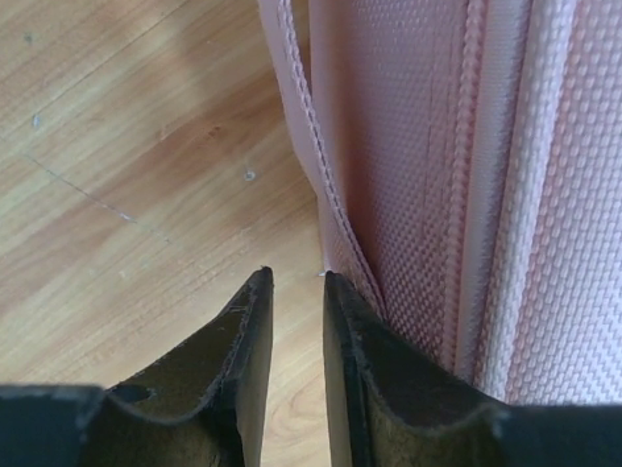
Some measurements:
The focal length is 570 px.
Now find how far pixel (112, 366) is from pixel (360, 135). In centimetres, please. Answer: 10.6
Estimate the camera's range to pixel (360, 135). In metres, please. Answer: 0.128
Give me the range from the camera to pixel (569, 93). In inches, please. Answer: 3.5
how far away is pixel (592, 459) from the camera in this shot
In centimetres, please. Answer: 3.3
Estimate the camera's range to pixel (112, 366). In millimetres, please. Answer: 175
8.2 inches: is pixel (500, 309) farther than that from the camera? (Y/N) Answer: N
